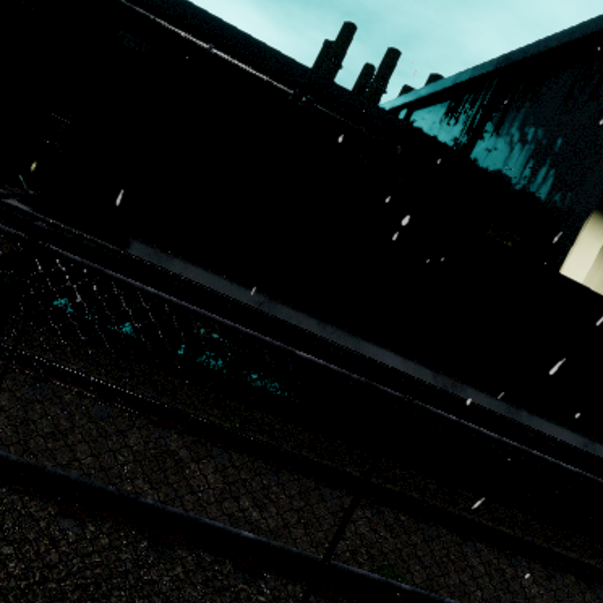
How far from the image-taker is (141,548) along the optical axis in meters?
3.79

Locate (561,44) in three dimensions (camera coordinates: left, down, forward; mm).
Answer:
(-10486, -10616, 22446)

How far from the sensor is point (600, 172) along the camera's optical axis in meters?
18.6

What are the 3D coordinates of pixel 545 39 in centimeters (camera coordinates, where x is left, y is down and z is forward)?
(-1037, -1142, 2360)

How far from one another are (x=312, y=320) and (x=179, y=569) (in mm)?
4946

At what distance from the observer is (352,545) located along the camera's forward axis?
556cm

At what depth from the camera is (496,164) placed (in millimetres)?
25203

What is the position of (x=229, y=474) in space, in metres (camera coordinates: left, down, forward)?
(0.83, 1.89, 5.68)

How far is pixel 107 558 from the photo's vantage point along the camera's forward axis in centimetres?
354

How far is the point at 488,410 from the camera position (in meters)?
9.38

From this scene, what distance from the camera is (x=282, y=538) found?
4970 millimetres

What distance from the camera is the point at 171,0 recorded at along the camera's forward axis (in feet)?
71.6

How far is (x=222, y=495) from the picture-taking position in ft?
17.0
